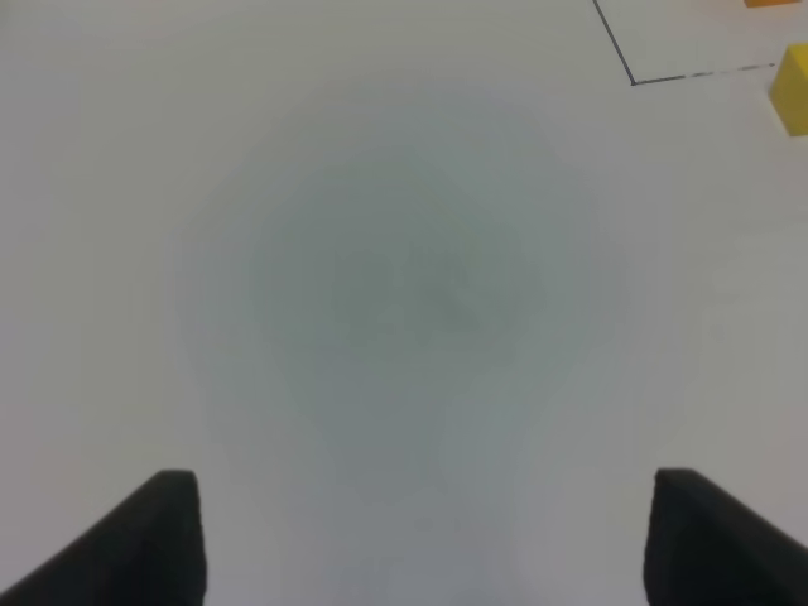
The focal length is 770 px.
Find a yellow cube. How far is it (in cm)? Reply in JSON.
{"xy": [796, 87], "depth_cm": 48.7}
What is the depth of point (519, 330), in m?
0.414
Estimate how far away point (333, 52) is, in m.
0.555
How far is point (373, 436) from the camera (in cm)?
38.4
